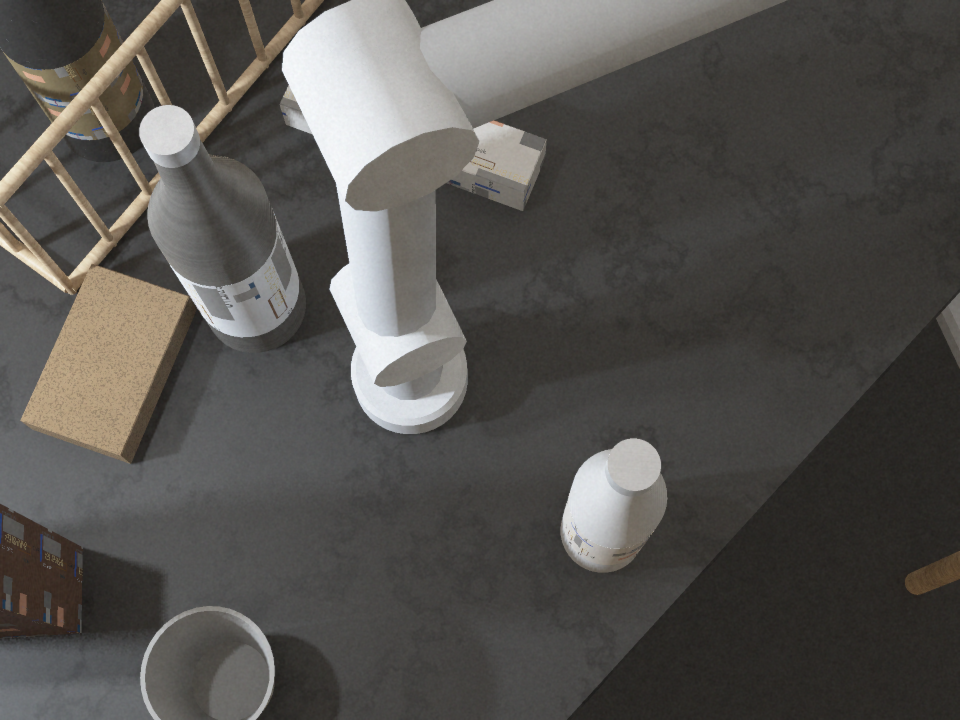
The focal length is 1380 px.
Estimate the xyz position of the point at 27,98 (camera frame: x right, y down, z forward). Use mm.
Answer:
(-359, -208, 1094)

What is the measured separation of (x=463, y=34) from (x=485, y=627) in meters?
0.502

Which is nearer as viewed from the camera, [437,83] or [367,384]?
[437,83]

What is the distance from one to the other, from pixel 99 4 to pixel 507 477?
43.5 centimetres

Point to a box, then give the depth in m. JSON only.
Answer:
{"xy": [110, 363], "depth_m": 1.001}

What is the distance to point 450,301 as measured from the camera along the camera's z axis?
3.425ft

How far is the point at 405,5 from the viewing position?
604 mm

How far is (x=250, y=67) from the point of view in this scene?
1087 millimetres

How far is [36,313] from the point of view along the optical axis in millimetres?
1043

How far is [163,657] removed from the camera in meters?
0.908

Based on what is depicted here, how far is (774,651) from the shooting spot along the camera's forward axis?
167.0 cm

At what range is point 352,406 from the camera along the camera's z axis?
1.021m

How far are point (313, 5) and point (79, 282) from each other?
28.9 centimetres

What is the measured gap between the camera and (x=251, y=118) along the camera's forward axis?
1.088 metres

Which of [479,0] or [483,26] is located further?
[479,0]

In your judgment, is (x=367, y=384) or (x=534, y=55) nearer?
(x=534, y=55)

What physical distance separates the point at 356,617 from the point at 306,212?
1.026 feet

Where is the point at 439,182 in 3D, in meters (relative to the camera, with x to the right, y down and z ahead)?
(-0.018, -0.080, 0.623)
